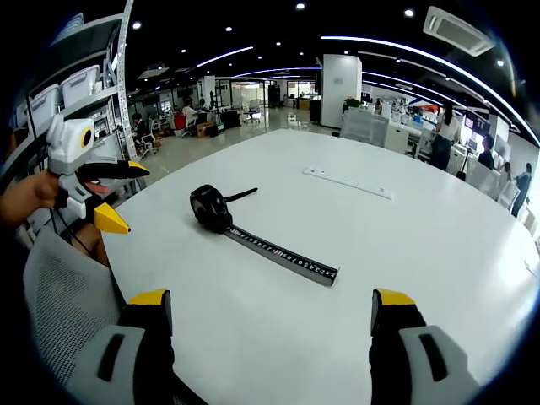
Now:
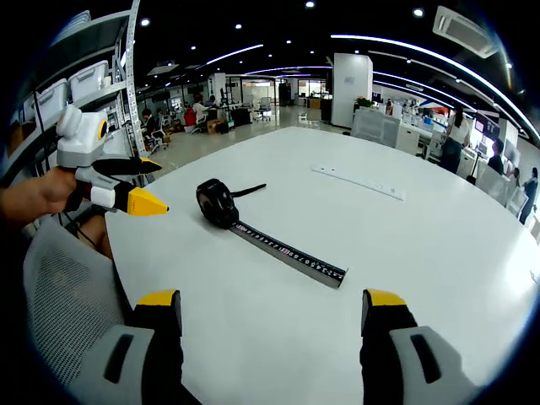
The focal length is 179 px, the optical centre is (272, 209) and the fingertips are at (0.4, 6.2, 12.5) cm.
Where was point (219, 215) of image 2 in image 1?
[213, 220]
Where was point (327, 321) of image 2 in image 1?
[322, 318]
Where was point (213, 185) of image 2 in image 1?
[207, 191]
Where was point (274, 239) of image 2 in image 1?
[268, 241]
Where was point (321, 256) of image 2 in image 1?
[313, 257]
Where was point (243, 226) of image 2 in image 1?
[237, 230]
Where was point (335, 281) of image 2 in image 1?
[327, 280]
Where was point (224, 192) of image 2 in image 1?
[218, 198]
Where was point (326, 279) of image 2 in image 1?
[319, 278]
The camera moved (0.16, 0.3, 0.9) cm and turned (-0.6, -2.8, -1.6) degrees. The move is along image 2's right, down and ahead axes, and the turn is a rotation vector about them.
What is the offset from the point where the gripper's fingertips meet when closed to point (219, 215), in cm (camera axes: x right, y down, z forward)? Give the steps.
In image 1: (213, 220)
Lens distortion: small
Corrected for the turn = (213, 220) rotated by (0.6, 2.8, 1.6) degrees = (222, 216)
Shift in x = 222 − 219 = 3 px, too small to triangulate
Depth ≈ 31.9 cm
Right of the camera ≈ -9.8 cm
Down from the camera ≈ 1.2 cm
From the fingertips = (right, down, depth) − fingertips = (-9.8, 1.2, 31.9) − (0.4, 6.2, 12.5) = (-10.2, -5.0, 19.4) cm
Would closing now pinch that exact spot? no
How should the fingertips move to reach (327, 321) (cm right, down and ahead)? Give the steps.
In image 1: (322, 318)
Lens distortion: too large to triangulate
Depth ≈ 18.9 cm
Right of the camera ≈ 7.0 cm
Down from the camera ≈ 14.4 cm
From the fingertips = (right, down, depth) − fingertips = (7.0, 14.4, 18.9) − (0.4, 6.2, 12.5) = (6.6, 8.2, 6.4) cm
Would closing now pinch that exact spot? no
